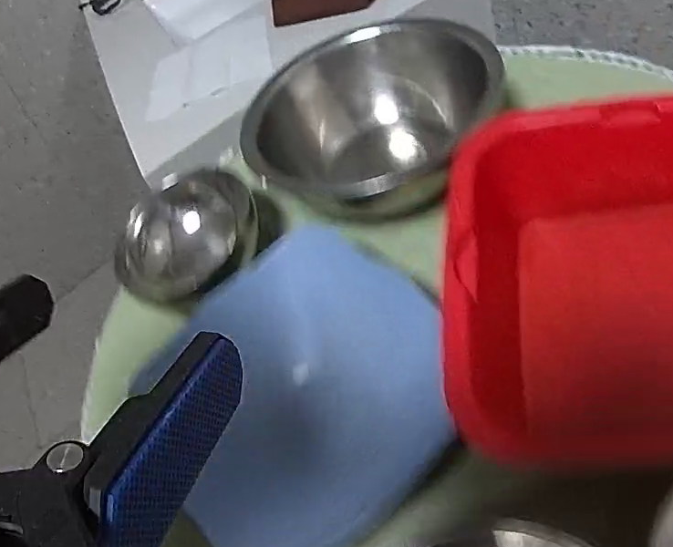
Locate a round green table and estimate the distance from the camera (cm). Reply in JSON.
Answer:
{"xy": [574, 81], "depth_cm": 41.8}

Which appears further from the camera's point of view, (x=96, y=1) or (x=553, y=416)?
(x=96, y=1)

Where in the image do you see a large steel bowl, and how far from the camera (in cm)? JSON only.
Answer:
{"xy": [374, 113], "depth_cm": 48.1}

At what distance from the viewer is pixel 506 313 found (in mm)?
310

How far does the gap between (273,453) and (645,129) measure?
11.84 inches

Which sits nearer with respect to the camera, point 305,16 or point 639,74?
point 639,74

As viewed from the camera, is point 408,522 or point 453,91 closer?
point 408,522

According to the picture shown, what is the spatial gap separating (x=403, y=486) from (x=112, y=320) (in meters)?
0.281

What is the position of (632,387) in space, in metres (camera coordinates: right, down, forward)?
(0.161, 0.070, 0.282)

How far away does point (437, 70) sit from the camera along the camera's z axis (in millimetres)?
446

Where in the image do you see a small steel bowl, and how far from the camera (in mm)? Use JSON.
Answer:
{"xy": [182, 232], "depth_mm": 416}

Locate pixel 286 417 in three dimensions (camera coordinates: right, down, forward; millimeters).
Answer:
(-33, 88, 341)

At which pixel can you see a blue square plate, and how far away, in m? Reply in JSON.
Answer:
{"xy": [319, 396], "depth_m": 0.339}

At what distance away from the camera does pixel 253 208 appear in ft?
1.327

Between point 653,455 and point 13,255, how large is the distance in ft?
6.649

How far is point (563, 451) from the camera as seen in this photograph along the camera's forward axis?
0.207 m

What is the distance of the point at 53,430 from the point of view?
163.0cm

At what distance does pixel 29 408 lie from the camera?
171.2 cm

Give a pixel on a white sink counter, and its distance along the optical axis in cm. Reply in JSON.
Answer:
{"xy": [191, 67], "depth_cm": 82.9}

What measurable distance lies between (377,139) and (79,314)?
1.724 metres

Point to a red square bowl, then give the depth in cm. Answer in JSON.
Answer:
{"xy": [657, 268], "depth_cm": 31.3}

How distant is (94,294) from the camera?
1893 mm

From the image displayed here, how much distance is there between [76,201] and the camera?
177.8 centimetres
